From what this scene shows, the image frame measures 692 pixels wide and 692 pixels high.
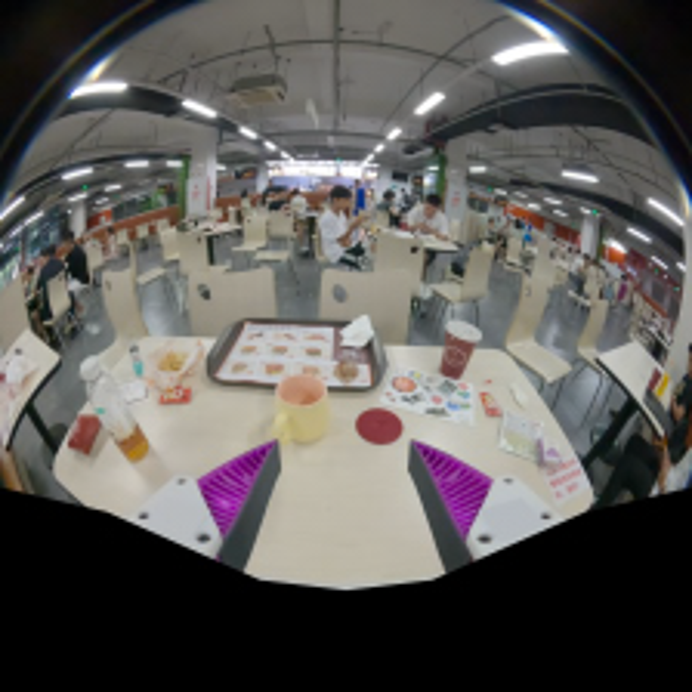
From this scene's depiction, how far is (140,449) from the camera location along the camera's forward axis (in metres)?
0.351

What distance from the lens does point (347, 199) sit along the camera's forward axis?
7.760ft

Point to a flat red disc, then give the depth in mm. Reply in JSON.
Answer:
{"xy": [378, 427], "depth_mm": 497}

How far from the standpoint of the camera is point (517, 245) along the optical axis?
171.10 inches

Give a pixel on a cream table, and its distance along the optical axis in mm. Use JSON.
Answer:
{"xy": [335, 511], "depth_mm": 347}

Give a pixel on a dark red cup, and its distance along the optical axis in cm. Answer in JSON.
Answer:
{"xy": [461, 350], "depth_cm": 58.6}

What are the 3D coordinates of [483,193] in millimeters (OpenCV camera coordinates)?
(4085, -4533, 6328)

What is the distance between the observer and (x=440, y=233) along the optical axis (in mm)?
2679

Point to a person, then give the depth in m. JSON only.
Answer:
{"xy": [335, 227], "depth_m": 2.479}

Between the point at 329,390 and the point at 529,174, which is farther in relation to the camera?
the point at 529,174

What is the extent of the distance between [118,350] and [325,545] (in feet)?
5.016

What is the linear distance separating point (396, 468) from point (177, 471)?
383 mm

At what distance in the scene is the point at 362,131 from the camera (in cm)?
559.6

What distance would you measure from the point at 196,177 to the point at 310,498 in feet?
26.819

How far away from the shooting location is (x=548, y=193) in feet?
17.290

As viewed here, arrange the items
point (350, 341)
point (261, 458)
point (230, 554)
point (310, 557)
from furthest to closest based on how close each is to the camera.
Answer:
point (350, 341)
point (310, 557)
point (261, 458)
point (230, 554)

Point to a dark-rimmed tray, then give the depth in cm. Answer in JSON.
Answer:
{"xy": [295, 350], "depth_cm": 68.8}

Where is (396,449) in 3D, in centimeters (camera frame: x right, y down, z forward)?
(9.1, 18.8, 45.6)

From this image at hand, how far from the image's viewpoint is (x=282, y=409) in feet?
1.387

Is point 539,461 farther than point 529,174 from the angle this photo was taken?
No

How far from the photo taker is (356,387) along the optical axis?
1.877ft

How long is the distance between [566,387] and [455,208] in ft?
19.265

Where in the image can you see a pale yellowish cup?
(301, 403)
